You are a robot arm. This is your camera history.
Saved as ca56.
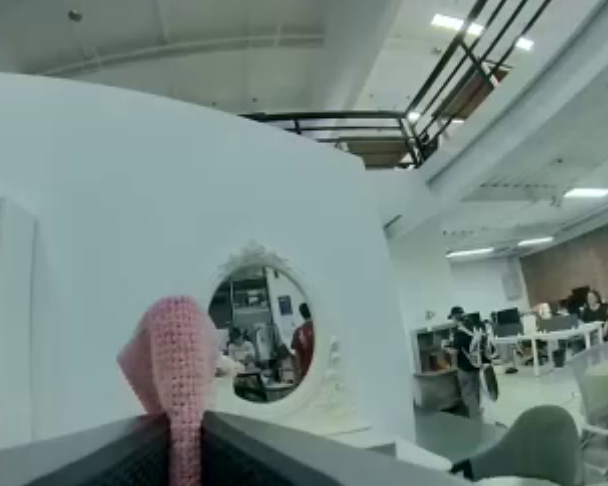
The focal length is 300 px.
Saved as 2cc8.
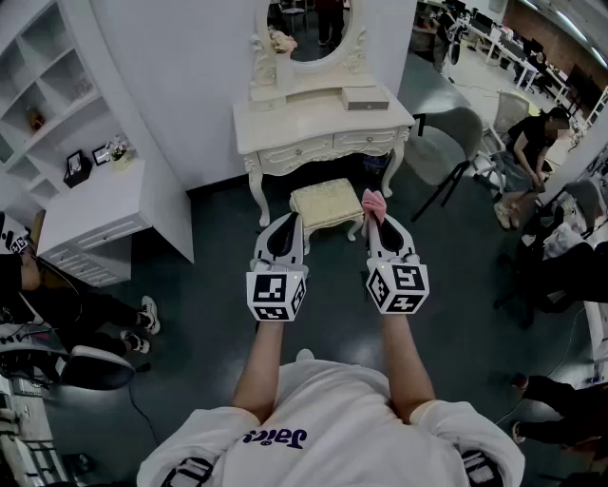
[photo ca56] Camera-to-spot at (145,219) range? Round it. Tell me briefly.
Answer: About 1.2m from the camera.
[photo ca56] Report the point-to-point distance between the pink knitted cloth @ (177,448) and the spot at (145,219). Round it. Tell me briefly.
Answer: About 1.3m, straight-line.
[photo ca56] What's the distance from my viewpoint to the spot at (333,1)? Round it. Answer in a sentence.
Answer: I'd say 4.0m.
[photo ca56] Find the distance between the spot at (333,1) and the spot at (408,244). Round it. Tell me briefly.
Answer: Around 3.7m.
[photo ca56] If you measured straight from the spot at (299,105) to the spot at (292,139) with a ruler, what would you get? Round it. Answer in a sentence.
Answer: My estimate is 4.8m.
